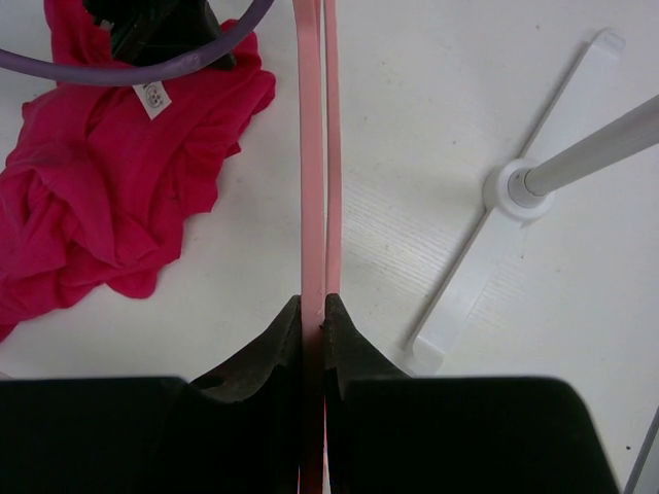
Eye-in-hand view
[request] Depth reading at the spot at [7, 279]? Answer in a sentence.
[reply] That's 29.1 cm.
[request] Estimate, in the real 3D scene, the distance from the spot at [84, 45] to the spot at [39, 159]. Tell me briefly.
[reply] About 13.8 cm, straight-line.
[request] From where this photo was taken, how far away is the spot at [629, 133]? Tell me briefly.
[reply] Close to 22.7 cm.
